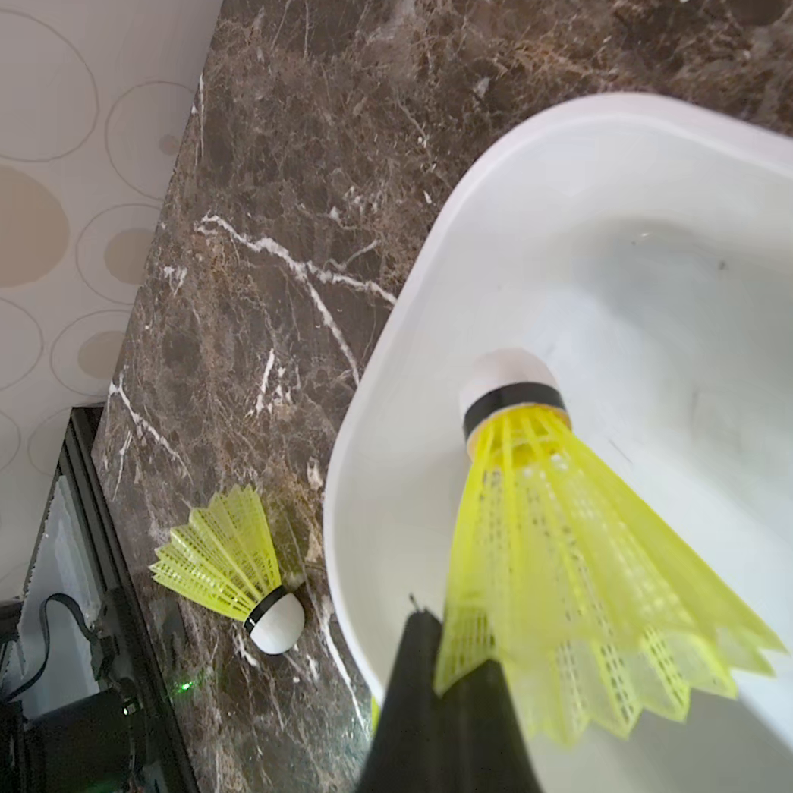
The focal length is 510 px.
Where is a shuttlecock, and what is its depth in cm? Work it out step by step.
Location: (563, 571)
Edge pixels: (434, 680), (643, 501)
Size in pixels = sqrt((643 - 434)^2 + (680 - 501)^2) = 275 px
Real size: about 4.5 cm
Distance from the camera = focal length * real size / size in pixels = 510 * 4.5 / 275 = 8.3 cm
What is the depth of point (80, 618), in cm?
44.7
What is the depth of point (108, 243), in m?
0.495
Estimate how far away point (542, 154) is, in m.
0.131
